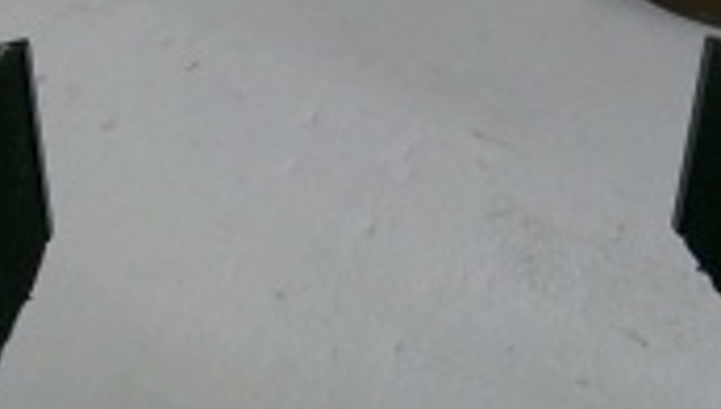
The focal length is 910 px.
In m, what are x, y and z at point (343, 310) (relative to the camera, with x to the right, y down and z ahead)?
(-0.004, 0.023, 0.201)

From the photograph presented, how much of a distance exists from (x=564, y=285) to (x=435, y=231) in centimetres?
3.2

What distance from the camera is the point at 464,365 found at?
0.192 metres

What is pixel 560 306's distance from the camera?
0.661ft

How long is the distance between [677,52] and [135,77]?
0.155 metres

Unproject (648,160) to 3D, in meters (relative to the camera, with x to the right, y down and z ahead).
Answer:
(0.071, -0.011, 0.232)

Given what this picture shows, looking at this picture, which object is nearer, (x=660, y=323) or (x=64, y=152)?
(x=660, y=323)

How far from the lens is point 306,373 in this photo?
7.49 inches

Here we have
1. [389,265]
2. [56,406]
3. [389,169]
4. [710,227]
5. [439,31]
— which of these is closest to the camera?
[710,227]

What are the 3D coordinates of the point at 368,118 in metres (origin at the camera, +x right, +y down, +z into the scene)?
(0.002, -0.023, 0.244)

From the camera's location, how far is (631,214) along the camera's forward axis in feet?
0.720

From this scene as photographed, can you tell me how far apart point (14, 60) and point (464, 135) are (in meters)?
0.153

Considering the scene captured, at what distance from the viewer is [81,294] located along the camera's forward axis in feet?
0.666

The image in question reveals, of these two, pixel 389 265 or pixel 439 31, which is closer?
pixel 389 265

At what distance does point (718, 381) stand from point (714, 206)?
9.1 centimetres

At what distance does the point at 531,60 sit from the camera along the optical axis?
0.260 metres

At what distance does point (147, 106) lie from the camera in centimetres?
24.8

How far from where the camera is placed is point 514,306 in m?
0.201

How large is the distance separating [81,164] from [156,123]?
24mm

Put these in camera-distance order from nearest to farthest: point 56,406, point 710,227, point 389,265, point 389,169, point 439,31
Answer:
point 710,227, point 56,406, point 389,265, point 389,169, point 439,31

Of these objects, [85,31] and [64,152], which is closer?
[64,152]

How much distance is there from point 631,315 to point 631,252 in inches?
0.70

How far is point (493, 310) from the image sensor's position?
201mm
